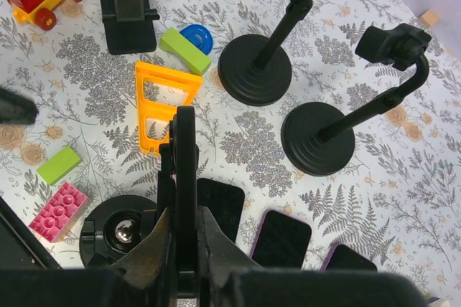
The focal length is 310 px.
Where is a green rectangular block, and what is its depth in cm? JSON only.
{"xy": [66, 159], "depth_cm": 38.9}
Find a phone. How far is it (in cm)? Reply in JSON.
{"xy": [283, 234], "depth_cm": 41.7}
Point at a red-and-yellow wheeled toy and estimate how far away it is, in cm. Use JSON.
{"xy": [34, 16], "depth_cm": 40.8}
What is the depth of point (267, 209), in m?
0.43
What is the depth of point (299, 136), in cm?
44.4
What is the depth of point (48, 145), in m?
0.40
